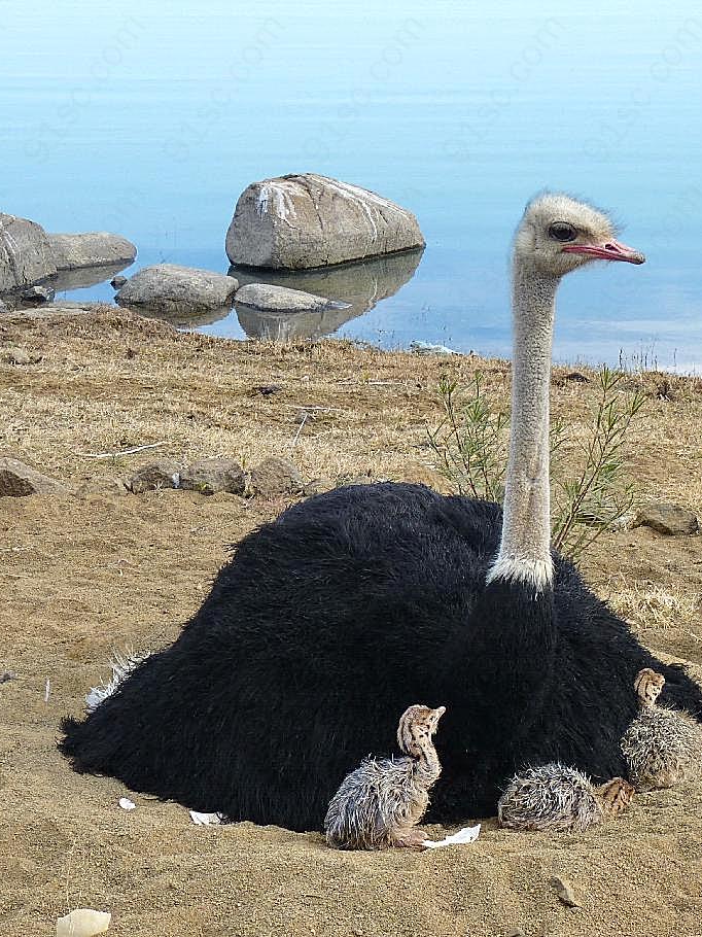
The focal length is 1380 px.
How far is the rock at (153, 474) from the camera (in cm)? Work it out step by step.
Edges: (126, 480), (180, 473)
Physical span ≈ 39.6 cm
Apparent span = √((180 - 126)² + (480 - 473)²) = 54 px
Depth = focal length × physical span / apparent span = 1380 × 39.6 / 54 = 1012.0 cm
